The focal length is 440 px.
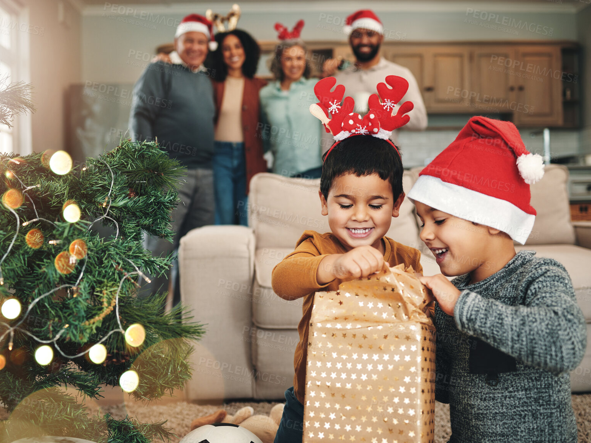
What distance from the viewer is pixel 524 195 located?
88cm

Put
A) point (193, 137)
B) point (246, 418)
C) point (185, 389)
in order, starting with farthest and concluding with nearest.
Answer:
point (193, 137), point (185, 389), point (246, 418)

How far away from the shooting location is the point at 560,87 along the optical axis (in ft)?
16.2

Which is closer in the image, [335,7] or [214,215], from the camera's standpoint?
[214,215]

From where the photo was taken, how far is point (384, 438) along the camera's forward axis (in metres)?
0.70

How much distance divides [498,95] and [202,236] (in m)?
4.45

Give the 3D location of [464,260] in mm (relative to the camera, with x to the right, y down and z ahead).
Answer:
(329, 76, 869)

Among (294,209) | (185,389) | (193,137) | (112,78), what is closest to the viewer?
(185,389)

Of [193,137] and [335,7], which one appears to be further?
[335,7]

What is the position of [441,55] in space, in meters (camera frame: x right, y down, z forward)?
(1.60, -1.81, 4.87)

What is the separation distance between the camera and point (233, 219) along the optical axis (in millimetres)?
2626

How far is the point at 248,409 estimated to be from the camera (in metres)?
1.25

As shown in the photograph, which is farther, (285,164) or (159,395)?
(285,164)

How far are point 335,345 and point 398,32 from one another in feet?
16.9

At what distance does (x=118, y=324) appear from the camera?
685mm

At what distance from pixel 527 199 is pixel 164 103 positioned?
80.9 inches

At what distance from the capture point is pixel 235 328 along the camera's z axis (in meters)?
1.57

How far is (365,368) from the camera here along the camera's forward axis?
2.33 ft

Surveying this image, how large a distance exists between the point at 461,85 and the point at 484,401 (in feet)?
15.4

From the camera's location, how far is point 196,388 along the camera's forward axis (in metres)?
1.54

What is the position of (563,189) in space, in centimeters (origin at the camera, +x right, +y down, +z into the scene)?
(133, -16, 223)

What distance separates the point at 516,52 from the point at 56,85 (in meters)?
4.93

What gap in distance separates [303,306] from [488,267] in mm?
404
